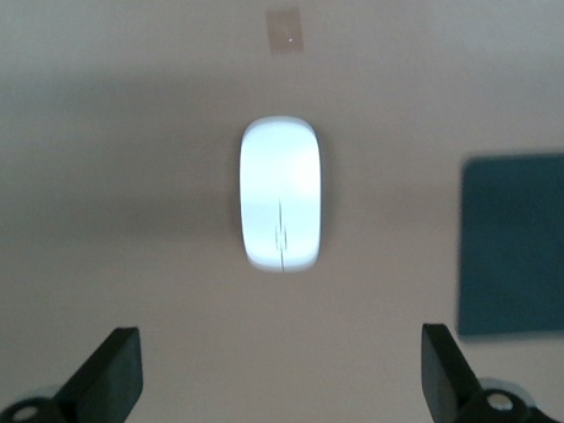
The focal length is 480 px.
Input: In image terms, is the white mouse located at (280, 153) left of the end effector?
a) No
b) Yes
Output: b)
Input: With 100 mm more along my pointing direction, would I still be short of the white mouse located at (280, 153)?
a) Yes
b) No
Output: a)
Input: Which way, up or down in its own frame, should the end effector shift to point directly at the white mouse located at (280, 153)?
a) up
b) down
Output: a)
